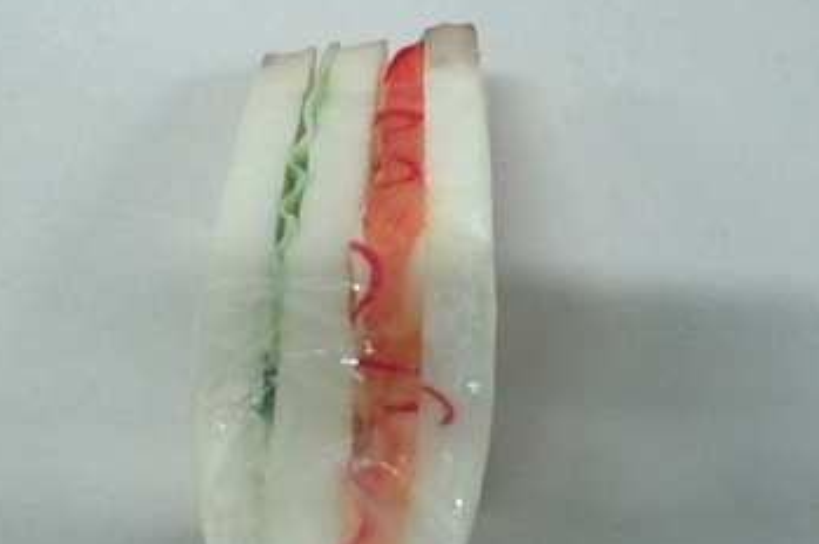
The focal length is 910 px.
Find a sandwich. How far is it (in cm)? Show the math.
Pixel: (348, 453)
Edges: (201, 388), (494, 398)
Size in pixels = √((494 - 201)² + (398 - 388)²) = 293 px
Physical size ≈ 4.7 cm
Depth = focal length × physical size / size in pixels = 910 × 4.7 / 293 = 14.6 cm
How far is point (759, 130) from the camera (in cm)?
22.3
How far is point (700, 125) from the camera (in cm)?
22.3
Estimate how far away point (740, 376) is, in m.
0.237
